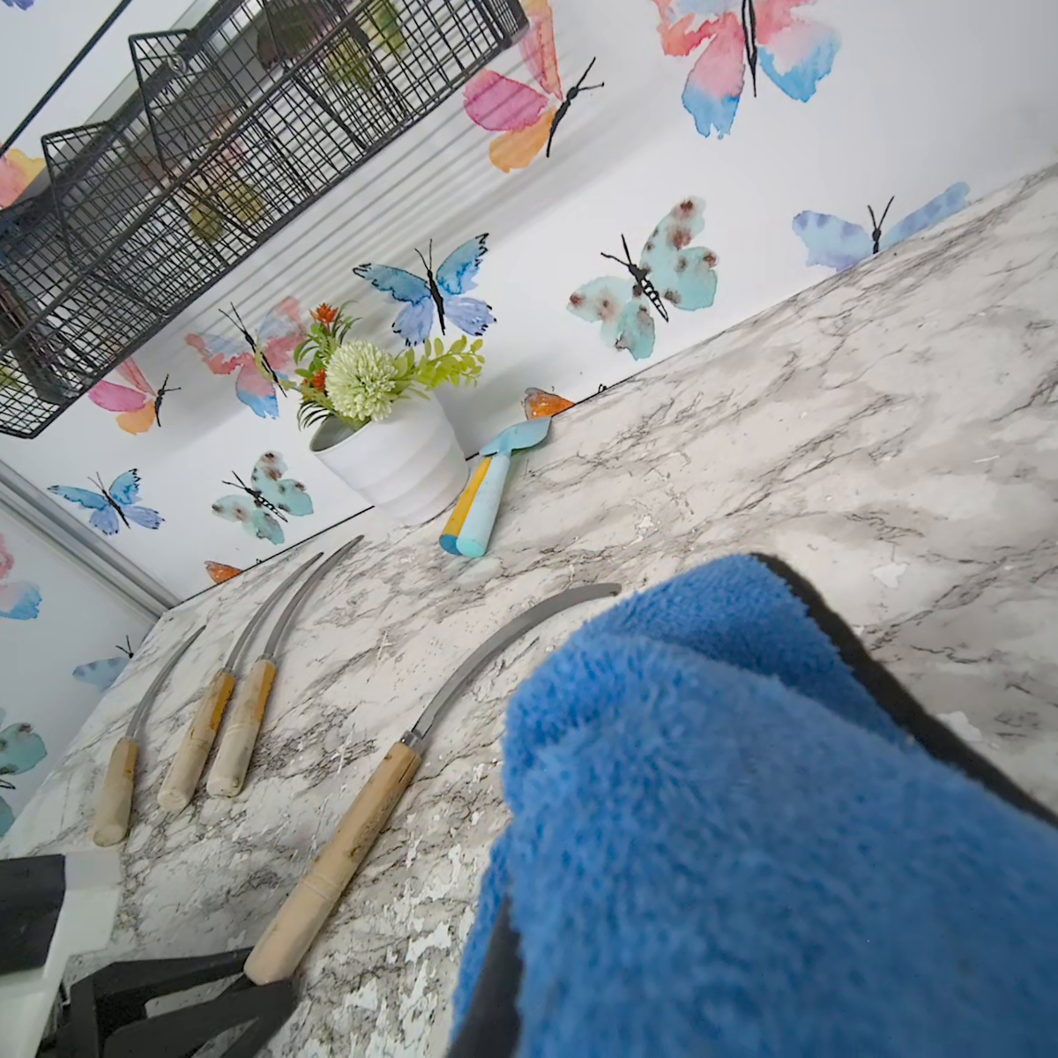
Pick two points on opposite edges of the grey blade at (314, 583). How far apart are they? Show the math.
Actual span ≈ 14.0 cm
Opposite edges: (261, 655), (344, 544)
Span in the image = sqrt((344 - 261)^2 + (655 - 544)^2) = 139 px
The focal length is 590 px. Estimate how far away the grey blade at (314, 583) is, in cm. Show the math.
Distance from the camera = focal length * actual span / span in the image = 590 * 14.0 / 139 = 59.4 cm
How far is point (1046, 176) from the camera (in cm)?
44.7
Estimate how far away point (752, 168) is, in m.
0.50
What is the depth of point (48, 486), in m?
0.78
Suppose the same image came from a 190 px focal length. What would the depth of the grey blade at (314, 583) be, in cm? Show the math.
Distance from the camera = focal length * actual span / span in the image = 190 * 14.0 / 139 = 19.1 cm
